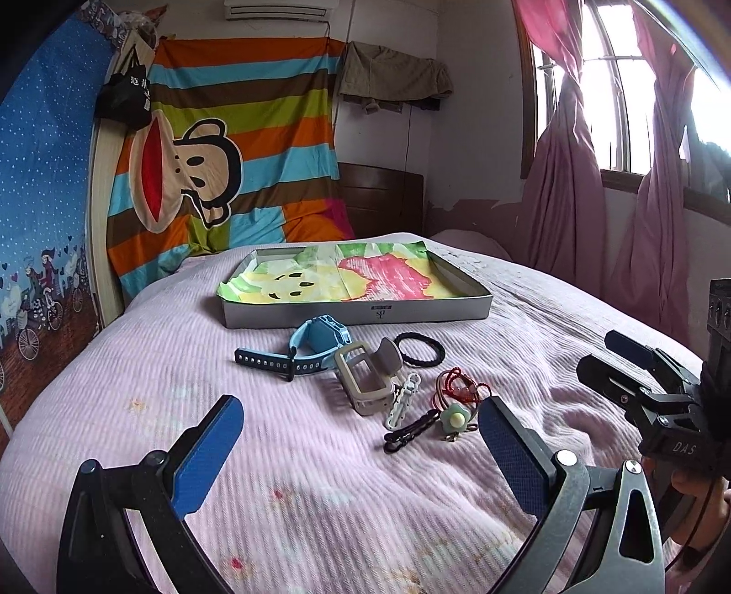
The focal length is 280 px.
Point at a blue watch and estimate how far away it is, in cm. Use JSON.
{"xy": [323, 335], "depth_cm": 27.5}
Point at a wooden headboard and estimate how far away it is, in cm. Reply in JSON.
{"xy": [384, 201], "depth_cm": 175.9}
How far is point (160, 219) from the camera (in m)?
1.00
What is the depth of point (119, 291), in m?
1.04
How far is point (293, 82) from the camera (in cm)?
125.7
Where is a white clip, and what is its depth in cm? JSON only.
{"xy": [399, 407], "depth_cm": 23.3}
